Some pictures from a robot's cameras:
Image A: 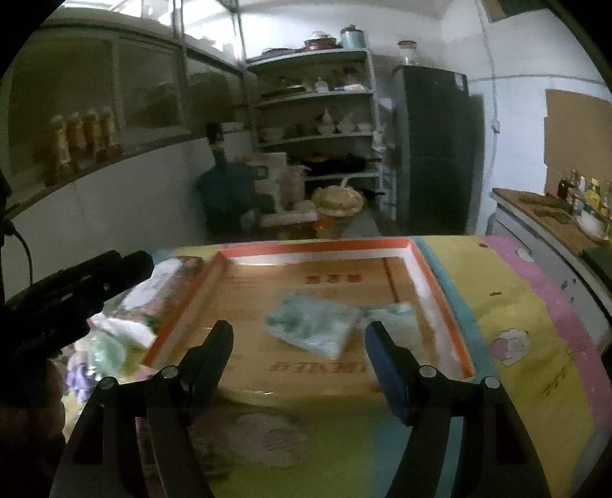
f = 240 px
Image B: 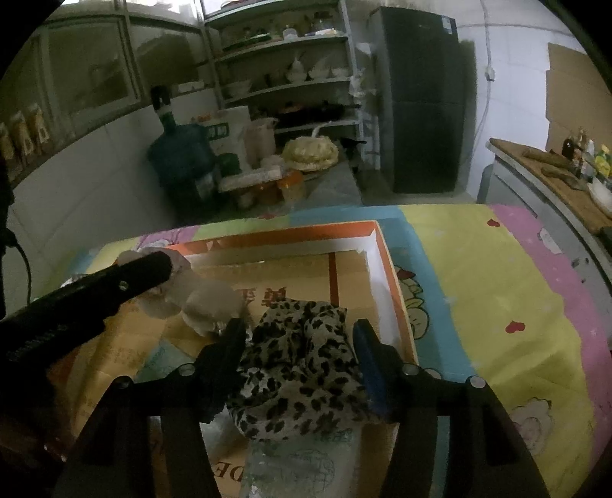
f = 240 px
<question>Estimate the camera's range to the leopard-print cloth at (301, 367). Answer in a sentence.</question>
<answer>The z-distance from the camera to the leopard-print cloth at (301, 367) is 10.4 cm.</answer>
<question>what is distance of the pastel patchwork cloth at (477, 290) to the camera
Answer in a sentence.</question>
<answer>The range from the camera to the pastel patchwork cloth at (477, 290) is 15.6 cm.</answer>
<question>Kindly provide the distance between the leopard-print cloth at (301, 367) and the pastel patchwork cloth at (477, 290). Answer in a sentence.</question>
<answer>The pastel patchwork cloth at (477, 290) lies at a distance from the leopard-print cloth at (301, 367) of about 15.9 cm.</answer>
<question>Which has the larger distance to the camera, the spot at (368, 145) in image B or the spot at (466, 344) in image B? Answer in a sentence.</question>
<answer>For the spot at (368, 145) in image B versus the spot at (466, 344) in image B, the deeper object is the spot at (368, 145) in image B.</answer>
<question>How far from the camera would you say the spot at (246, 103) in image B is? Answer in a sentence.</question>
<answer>The depth at the spot at (246, 103) in image B is 155.2 cm.</answer>
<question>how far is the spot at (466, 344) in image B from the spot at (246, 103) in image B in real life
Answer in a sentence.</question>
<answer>The spot at (246, 103) in image B and the spot at (466, 344) in image B sit about 202.6 cm from each other.</answer>
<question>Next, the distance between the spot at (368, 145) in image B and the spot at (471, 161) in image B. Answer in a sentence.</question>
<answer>The Euclidean distance from the spot at (368, 145) in image B to the spot at (471, 161) in image B measures 93.9 cm.</answer>
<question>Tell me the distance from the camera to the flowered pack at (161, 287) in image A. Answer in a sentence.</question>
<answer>From where the picture was taken, the flowered pack at (161, 287) in image A is about 25.5 cm away.</answer>
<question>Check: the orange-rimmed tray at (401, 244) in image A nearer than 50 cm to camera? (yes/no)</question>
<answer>yes</answer>
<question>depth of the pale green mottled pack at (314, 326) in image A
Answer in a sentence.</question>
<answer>The distance from the camera to the pale green mottled pack at (314, 326) in image A is 21.3 cm.</answer>
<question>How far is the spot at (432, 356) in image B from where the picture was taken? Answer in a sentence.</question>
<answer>The distance between the lens and the spot at (432, 356) in image B is 13.1 cm.</answer>
